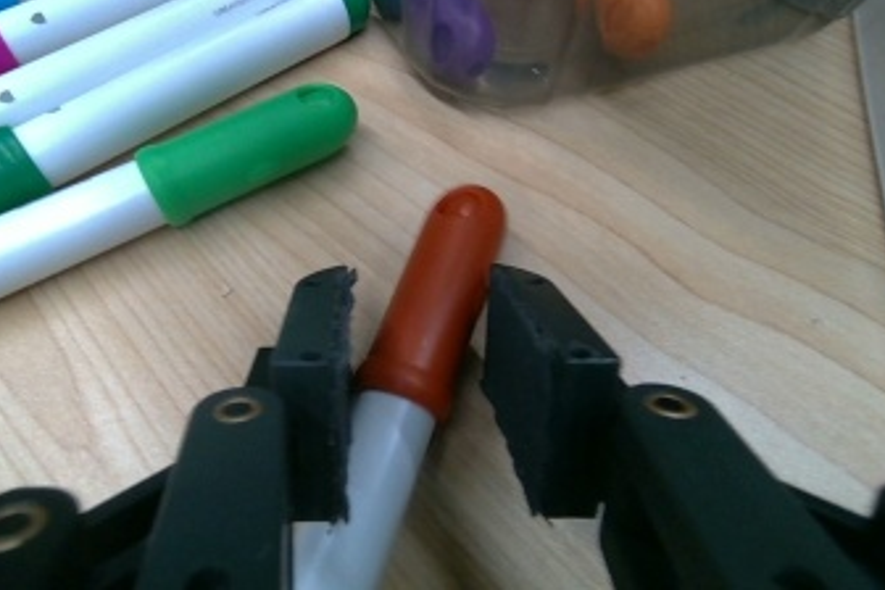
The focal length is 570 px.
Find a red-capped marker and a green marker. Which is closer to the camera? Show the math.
Red-capped marker: at (449, 275), depth ≈ 9.2 cm
Green marker: at (209, 156), depth ≈ 11.6 cm
Depths: 9.2 < 11.6
Answer: red-capped marker
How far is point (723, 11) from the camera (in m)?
0.13
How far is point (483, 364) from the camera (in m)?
0.09
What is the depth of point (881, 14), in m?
0.14
